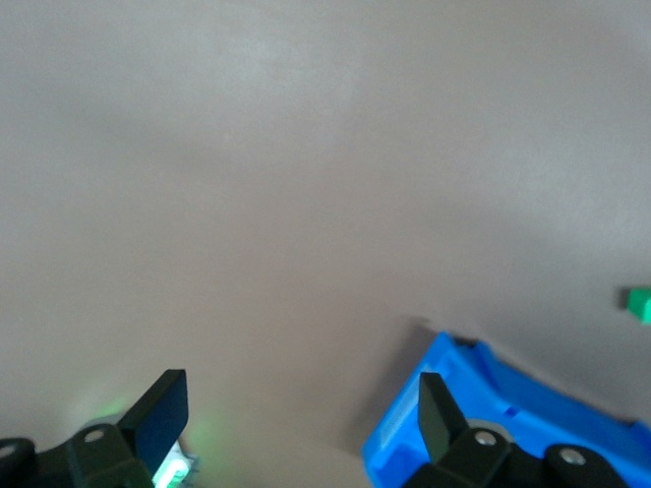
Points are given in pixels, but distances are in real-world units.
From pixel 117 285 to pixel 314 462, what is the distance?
17.49 inches

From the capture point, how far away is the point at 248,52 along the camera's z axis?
0.522 metres

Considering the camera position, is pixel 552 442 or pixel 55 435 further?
pixel 55 435

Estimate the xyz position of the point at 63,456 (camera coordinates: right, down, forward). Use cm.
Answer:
(-6.9, 5.4, 10.1)

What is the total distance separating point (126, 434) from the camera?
0.370ft

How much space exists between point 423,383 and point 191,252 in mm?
527

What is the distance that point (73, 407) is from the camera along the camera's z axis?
0.716 metres

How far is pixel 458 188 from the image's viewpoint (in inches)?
21.17

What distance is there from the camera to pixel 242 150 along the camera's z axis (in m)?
0.558

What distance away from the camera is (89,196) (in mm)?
609

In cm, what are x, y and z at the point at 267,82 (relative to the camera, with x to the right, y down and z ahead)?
(-8.3, -22.3, 52.9)

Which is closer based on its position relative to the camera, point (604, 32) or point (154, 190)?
point (604, 32)

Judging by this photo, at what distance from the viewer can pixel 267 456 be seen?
680mm

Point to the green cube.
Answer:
[638, 301]

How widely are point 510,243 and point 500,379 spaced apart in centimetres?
18.3

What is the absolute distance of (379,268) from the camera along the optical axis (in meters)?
0.580

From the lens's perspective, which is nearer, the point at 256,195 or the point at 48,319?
the point at 256,195

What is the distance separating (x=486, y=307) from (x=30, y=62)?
0.752 metres
